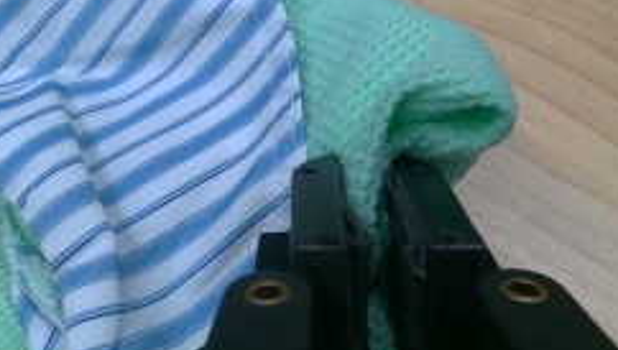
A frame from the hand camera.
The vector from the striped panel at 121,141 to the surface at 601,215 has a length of 11.5 cm.
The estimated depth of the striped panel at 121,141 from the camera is 12.2 cm.
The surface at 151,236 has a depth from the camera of 10.9 cm.
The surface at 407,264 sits 7.8 cm from the camera.
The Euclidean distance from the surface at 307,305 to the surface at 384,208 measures 3.2 cm.
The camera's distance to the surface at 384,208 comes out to 9.4 cm.
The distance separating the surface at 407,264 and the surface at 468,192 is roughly 6.8 cm.
